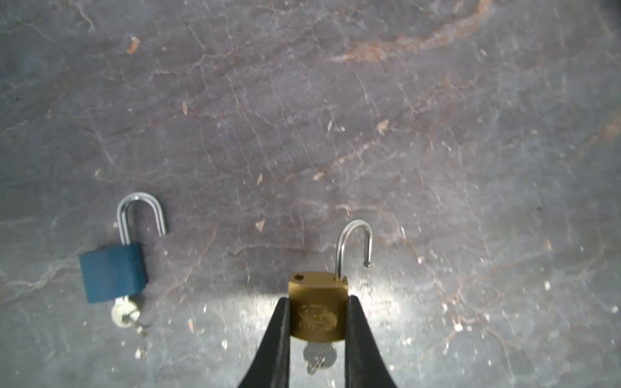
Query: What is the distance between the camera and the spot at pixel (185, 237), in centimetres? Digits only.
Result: 12.1
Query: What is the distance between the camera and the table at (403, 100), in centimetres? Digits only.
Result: 12.7
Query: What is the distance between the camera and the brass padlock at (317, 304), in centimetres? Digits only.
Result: 8.5
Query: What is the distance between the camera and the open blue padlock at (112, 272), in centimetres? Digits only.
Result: 10.9
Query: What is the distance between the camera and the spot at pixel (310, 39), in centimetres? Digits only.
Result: 12.2
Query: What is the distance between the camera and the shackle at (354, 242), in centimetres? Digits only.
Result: 12.9
